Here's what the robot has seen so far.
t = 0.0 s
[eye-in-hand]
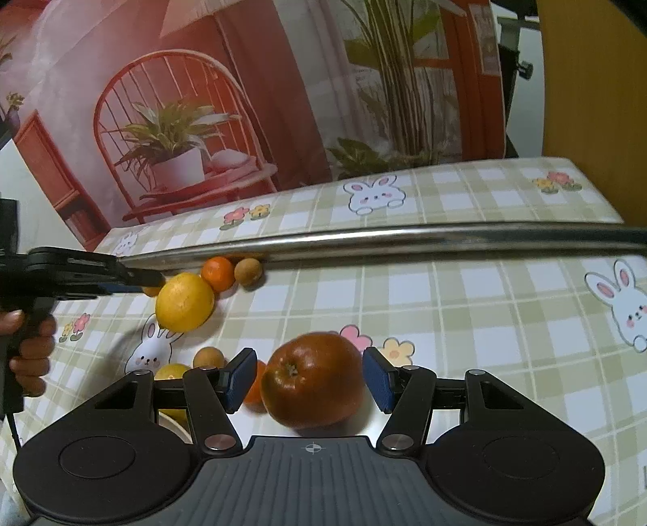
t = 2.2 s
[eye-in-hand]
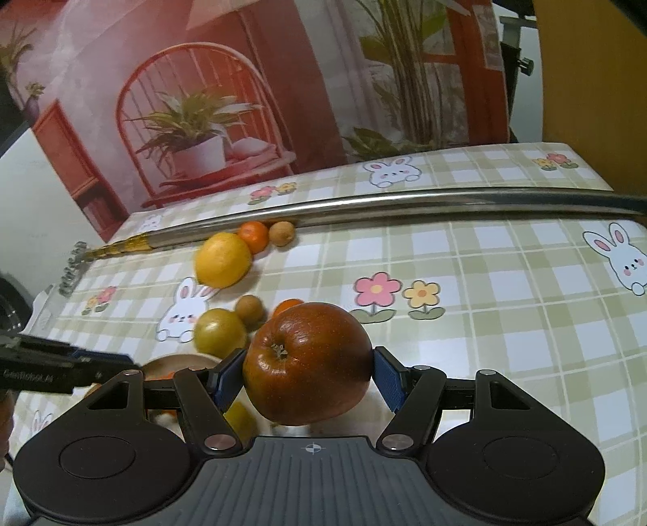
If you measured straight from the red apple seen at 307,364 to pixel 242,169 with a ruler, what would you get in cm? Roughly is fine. 67
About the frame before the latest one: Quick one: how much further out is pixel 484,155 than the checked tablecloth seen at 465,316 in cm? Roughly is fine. 30
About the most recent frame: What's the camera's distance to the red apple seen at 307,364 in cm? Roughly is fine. 12
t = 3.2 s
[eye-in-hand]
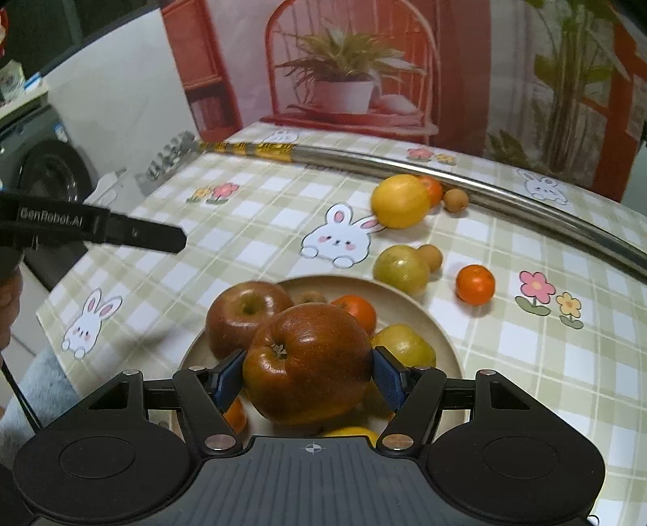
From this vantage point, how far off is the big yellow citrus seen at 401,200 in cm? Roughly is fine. 28
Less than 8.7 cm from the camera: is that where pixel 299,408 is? No.
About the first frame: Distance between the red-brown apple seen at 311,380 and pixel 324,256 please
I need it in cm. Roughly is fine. 15
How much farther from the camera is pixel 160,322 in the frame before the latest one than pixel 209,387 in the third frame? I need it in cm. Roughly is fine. 22
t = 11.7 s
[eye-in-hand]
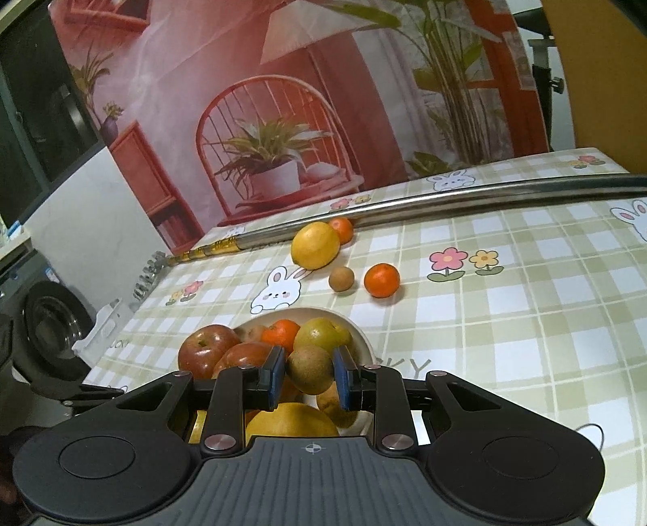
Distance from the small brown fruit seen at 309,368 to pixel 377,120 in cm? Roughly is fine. 67
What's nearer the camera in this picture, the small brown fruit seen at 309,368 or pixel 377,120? small brown fruit seen at 309,368
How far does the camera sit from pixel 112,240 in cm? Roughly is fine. 129
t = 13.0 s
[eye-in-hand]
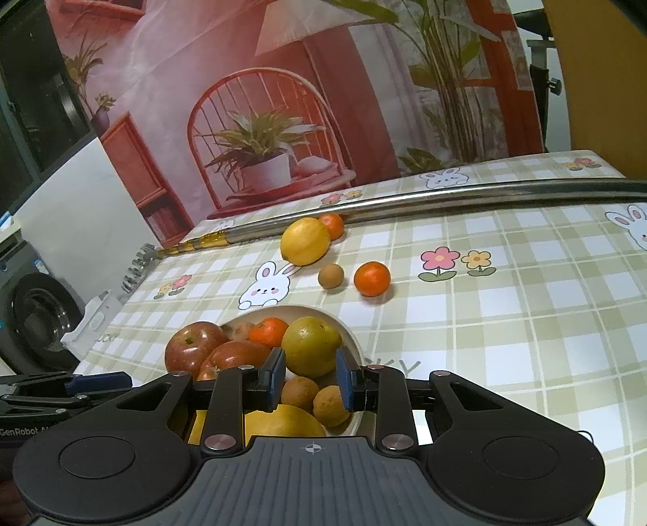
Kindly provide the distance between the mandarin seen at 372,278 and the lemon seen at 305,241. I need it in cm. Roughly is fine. 11
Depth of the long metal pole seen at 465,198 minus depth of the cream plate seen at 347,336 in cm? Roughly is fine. 10
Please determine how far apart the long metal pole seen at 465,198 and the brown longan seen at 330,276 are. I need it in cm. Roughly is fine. 20
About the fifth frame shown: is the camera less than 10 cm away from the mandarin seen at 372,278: No.
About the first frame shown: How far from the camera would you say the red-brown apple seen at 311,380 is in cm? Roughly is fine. 17
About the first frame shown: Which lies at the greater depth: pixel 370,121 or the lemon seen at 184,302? pixel 370,121
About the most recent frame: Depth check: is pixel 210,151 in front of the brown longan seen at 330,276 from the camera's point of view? No.
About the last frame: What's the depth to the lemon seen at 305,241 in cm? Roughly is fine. 36
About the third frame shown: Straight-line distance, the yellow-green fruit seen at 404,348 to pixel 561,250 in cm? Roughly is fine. 25
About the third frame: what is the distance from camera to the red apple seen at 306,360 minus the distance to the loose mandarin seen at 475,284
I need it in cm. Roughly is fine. -11
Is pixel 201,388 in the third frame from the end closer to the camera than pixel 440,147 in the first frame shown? Yes.
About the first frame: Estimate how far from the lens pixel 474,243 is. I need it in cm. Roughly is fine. 24
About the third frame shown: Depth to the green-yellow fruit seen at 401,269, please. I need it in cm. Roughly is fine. 23
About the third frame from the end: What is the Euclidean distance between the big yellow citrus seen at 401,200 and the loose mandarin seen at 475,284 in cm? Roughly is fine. 11
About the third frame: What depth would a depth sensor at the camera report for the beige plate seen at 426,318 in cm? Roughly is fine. 20
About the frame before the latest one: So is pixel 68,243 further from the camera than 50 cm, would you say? Yes.
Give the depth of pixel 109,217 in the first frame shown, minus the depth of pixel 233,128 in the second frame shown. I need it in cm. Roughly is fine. 13
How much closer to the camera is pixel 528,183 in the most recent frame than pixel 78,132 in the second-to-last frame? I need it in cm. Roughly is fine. 114
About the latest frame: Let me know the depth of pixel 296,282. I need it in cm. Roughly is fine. 36
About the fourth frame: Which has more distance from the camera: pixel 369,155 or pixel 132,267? pixel 132,267
